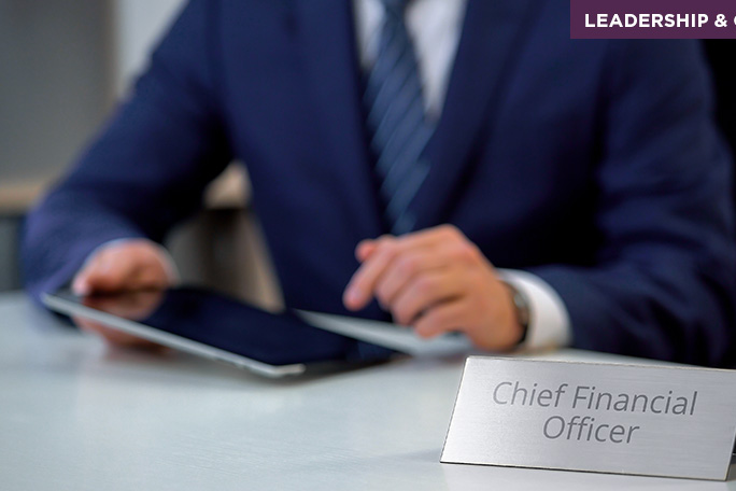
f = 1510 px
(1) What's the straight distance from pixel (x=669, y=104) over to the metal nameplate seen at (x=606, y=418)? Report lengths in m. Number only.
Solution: 0.66
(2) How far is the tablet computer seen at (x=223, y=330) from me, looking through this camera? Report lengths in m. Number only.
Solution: 1.07
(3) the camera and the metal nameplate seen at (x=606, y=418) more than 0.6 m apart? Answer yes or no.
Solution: Yes
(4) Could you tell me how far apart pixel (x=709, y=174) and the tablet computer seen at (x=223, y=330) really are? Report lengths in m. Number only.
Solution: 0.51
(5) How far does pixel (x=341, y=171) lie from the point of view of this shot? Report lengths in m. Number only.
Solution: 1.46
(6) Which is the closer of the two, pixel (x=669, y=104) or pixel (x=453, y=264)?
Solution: pixel (x=453, y=264)
